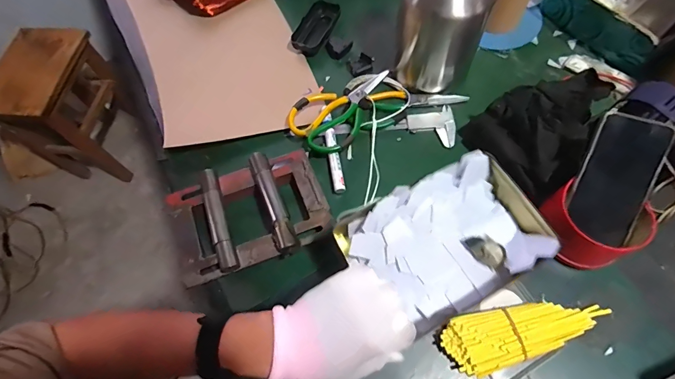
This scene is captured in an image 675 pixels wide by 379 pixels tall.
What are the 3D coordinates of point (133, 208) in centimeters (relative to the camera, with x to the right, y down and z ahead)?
(-78.9, 7.3, 142.5)

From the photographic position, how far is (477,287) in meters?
0.40

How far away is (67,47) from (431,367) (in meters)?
1.35

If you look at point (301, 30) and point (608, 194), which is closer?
point (608, 194)

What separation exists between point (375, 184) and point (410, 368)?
0.24 metres

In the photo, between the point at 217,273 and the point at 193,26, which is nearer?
the point at 217,273

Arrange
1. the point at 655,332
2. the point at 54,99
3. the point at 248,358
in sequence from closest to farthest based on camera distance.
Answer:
the point at 248,358, the point at 655,332, the point at 54,99

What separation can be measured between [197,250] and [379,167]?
0.882ft

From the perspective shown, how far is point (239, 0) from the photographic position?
70.9 centimetres

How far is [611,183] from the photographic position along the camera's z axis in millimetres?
433

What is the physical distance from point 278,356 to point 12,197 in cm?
170.6

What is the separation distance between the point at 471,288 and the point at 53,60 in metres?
1.36

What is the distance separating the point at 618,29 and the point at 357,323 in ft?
1.96

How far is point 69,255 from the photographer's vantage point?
1.40 metres

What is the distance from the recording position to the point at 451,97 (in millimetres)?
573

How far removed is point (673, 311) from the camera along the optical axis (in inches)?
17.30

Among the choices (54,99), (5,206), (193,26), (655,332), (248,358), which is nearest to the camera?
(248,358)

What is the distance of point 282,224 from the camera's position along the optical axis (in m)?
0.45

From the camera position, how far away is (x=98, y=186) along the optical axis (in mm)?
1456

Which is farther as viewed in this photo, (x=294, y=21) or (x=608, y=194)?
(x=294, y=21)

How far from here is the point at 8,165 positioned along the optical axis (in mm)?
1430

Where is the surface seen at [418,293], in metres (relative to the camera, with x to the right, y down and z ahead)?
(0.087, 0.113, 0.398)

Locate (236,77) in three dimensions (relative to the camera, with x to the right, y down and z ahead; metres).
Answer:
(-0.189, -0.210, 0.686)
